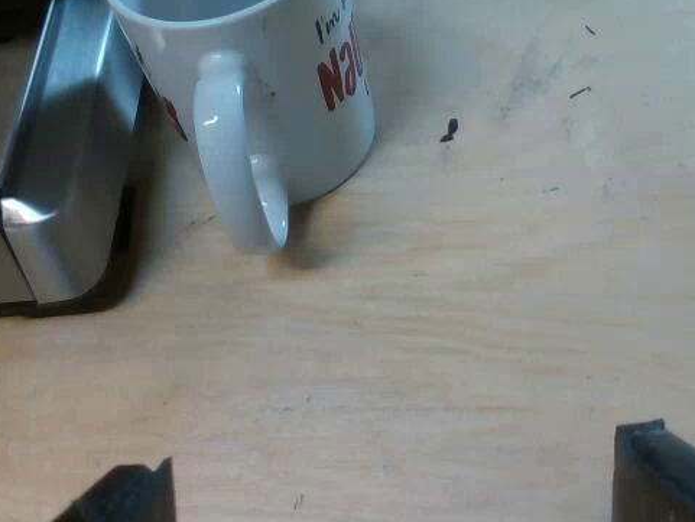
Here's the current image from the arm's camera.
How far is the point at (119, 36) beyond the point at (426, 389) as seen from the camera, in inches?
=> approx. 2.7 inches
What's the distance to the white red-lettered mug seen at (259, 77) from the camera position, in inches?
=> approx. 12.0 inches
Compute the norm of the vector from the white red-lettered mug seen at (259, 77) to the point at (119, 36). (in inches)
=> approx. 3.8 inches
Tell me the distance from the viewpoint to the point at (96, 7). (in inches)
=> approx. 14.7 inches
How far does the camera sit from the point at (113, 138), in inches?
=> approx. 14.0 inches
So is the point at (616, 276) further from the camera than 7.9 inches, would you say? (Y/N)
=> Y
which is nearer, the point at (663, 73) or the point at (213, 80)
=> the point at (213, 80)
